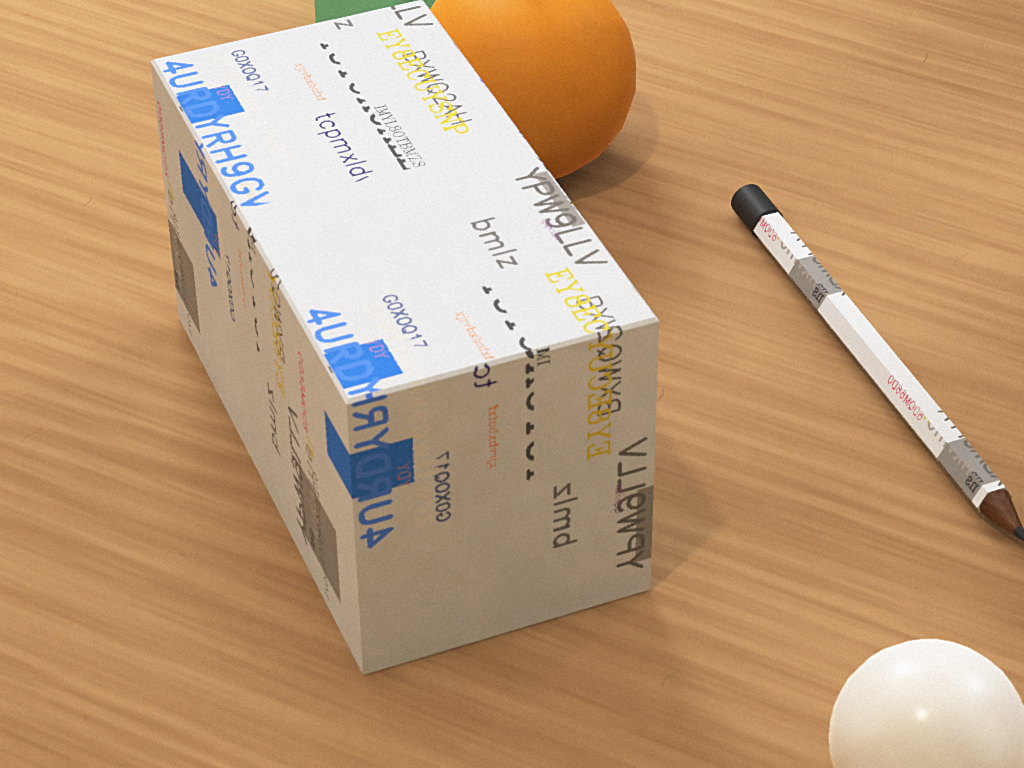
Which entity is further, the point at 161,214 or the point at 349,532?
the point at 161,214

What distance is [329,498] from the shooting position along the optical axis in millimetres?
572

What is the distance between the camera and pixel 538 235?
577 millimetres

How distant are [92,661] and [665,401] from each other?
15.5 centimetres

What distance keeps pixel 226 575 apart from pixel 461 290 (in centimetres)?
9.5

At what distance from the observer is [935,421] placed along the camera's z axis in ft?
2.086

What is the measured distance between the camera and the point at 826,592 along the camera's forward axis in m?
0.604

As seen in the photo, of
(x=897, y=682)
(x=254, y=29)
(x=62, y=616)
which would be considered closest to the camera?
(x=897, y=682)

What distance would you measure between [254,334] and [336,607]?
63 mm

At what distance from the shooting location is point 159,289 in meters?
0.692

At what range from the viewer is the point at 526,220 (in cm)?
58.2

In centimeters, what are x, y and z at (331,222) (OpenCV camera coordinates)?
(-3.9, -3.5, 58.2)

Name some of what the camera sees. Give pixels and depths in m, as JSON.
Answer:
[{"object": "box", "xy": [409, 331], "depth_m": 0.553}]

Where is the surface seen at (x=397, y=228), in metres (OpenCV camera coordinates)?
(-0.024, -0.033, 0.580)

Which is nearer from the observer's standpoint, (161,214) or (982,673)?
(982,673)

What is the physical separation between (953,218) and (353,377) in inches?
9.05

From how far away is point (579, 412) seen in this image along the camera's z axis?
56.3cm

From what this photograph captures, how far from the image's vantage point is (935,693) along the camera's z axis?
1.727ft
